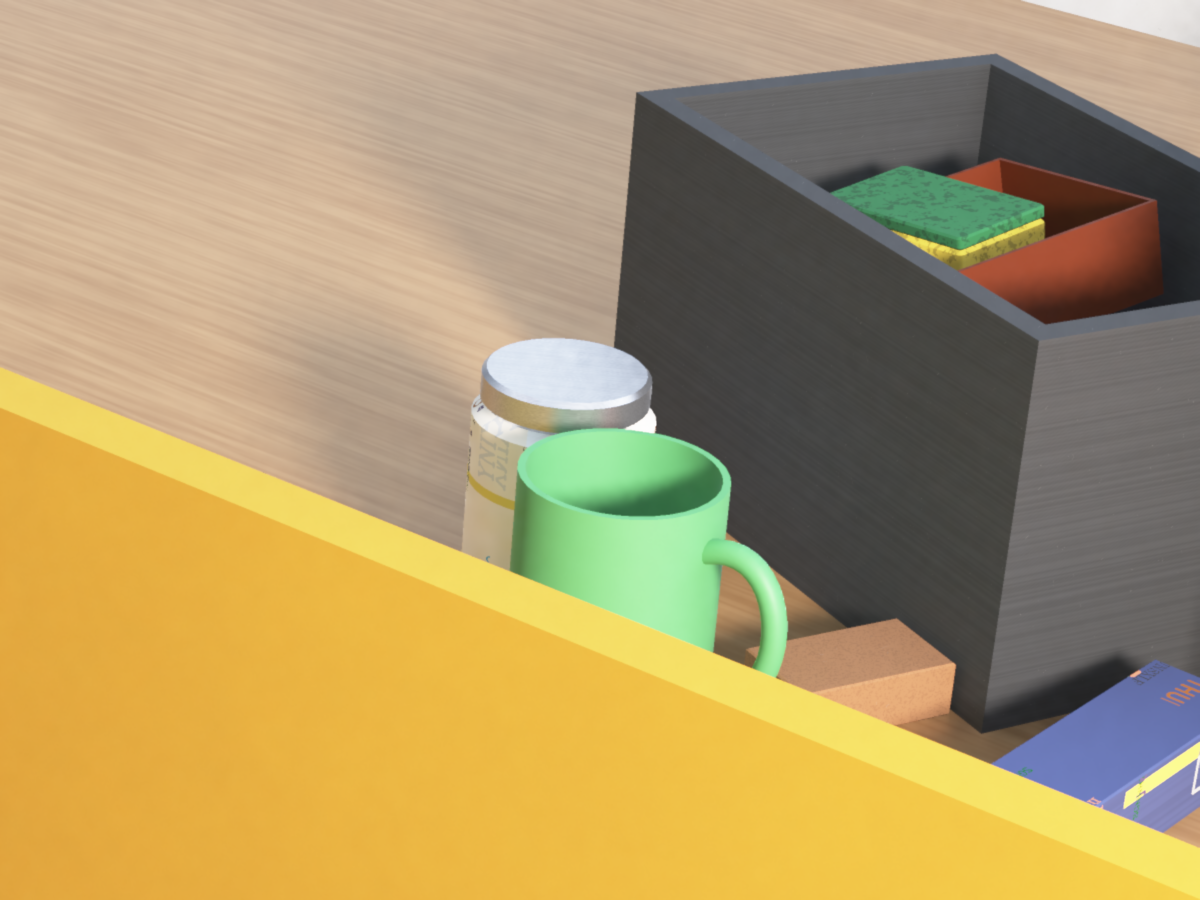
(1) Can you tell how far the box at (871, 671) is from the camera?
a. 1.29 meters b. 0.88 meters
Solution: a
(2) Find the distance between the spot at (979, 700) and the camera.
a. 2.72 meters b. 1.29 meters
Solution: b
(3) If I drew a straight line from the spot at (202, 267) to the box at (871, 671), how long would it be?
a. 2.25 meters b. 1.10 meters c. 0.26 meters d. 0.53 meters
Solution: d
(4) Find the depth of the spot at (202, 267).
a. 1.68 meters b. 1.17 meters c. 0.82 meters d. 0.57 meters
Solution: a
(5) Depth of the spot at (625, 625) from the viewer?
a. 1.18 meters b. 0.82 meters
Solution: b
